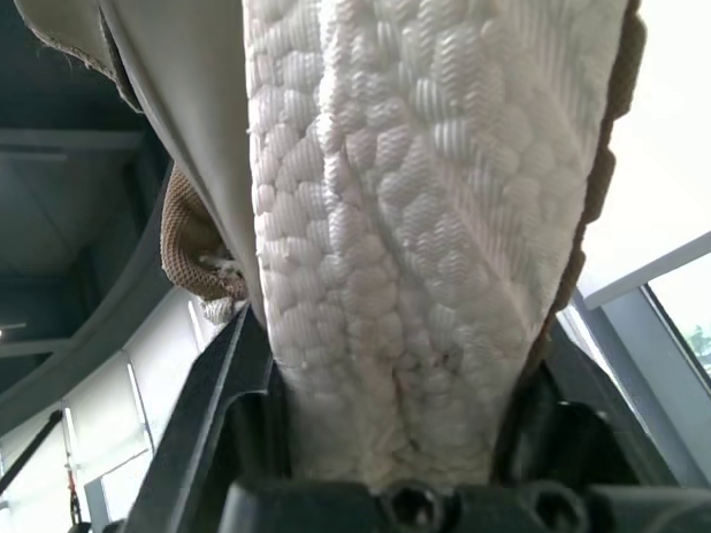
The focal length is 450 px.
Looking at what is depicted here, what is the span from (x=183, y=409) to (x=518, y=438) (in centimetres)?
4.8

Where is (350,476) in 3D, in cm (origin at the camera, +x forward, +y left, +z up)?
(6.8, 0.1, -3.2)

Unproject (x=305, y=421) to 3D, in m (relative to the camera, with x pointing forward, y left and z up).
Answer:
(0.067, 0.007, -0.023)

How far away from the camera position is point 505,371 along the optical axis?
0.205ft

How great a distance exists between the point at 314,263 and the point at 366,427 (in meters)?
0.026

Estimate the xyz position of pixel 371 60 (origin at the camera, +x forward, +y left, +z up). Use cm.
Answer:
(6.5, -0.2, 3.0)

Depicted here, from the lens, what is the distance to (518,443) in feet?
0.218

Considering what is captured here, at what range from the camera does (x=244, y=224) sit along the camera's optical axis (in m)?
0.073

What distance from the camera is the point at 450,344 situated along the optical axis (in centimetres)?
6.0

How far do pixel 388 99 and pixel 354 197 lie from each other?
0.056 feet

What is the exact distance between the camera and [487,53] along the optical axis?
6.5 cm

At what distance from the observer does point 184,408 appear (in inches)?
2.43

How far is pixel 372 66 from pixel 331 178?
0.019 m

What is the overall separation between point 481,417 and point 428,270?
0.080 feet

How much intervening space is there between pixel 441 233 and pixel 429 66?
0.085 feet

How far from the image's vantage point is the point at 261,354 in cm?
6.7

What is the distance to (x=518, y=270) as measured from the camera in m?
0.061

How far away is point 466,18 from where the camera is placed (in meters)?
0.063
